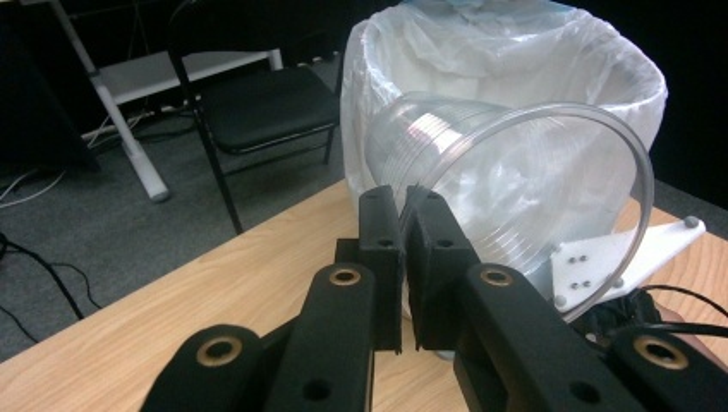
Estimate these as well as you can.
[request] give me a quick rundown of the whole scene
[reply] A black two-fingered gripper reaches over a light wood tabletop toward a clear plastic cup lying on its side. Behind the cup is a bin with a whitish plastic liner, and a white bracket-like part and black cables sit to the right. In the background there's a black chair, a white-legged table and loose cables on a grey floor.
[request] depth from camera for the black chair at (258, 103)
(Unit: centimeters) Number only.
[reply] 110.1
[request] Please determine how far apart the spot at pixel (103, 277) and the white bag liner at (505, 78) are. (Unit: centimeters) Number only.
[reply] 138.6
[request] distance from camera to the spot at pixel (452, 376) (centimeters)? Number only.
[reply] 33.2
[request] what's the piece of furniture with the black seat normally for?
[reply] Sitting on.
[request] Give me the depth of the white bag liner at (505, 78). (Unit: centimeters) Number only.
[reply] 35.2
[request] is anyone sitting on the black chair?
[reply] No, it's empty.
